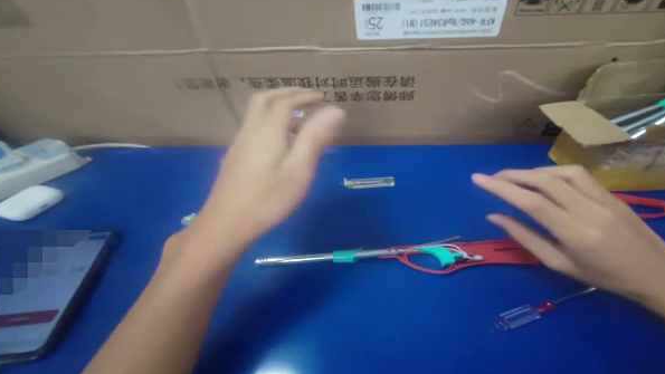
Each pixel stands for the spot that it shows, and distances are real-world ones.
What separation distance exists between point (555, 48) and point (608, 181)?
20.0 centimetres

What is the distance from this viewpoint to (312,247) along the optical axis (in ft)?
1.22

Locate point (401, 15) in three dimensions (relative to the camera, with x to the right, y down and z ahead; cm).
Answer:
(6.9, -22.2, 34.8)

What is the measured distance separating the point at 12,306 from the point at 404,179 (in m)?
0.40

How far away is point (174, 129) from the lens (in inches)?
20.46

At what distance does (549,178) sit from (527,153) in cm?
26.2

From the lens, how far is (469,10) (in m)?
0.34

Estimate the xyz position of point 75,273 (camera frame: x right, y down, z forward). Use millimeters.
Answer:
(-235, 106, 361)

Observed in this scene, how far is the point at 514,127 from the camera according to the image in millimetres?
458

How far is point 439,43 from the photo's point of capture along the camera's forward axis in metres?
0.37

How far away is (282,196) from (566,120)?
31.8cm

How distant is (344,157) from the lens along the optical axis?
1.550 ft

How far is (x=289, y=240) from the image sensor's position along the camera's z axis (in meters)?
0.38

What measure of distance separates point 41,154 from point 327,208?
391 mm

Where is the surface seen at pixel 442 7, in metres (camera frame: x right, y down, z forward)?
(0.107, -0.229, 0.337)

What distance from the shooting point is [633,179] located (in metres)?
0.36

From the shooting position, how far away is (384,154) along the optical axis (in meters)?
0.47

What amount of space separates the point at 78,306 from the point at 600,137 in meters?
0.53
